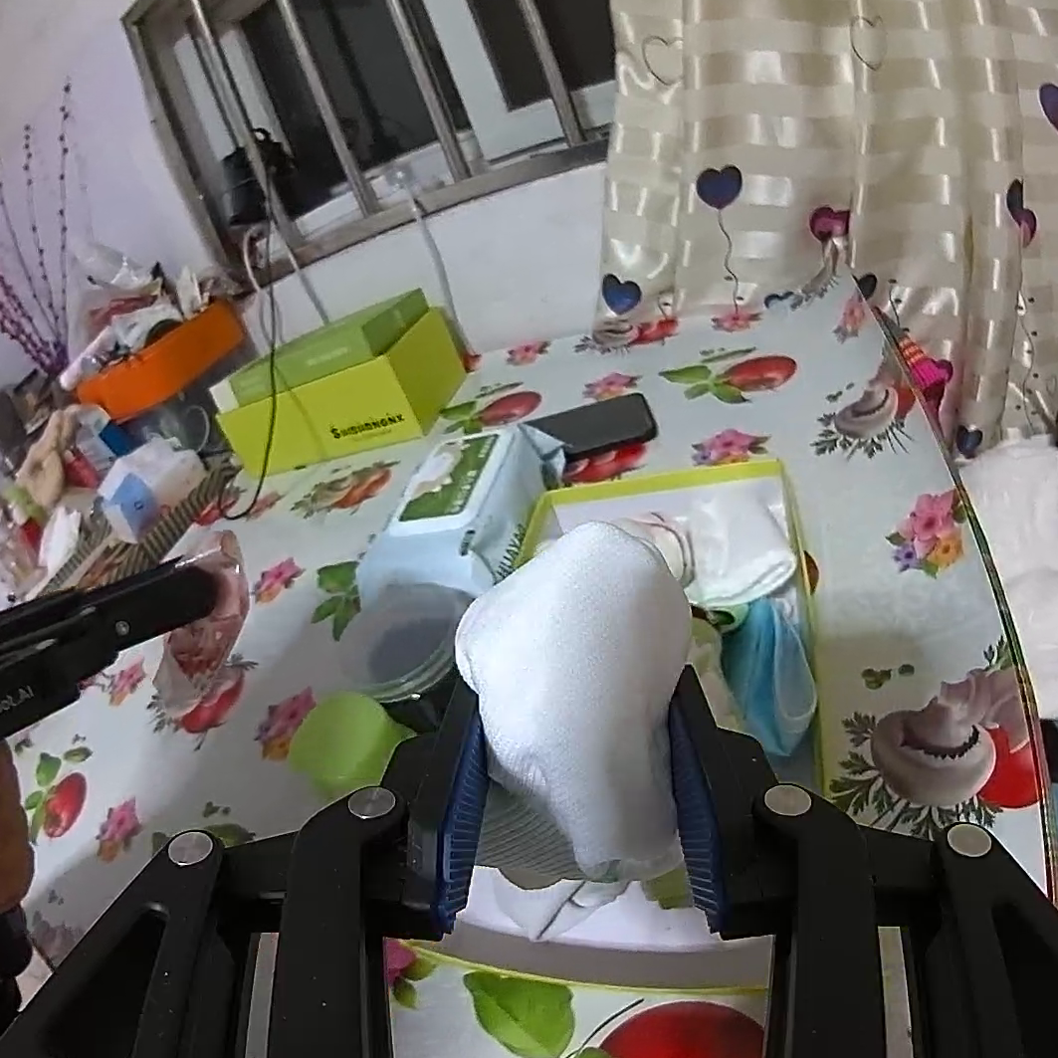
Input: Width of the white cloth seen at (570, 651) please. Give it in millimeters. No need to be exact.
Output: 34
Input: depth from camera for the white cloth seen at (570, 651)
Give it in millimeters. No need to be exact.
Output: 102
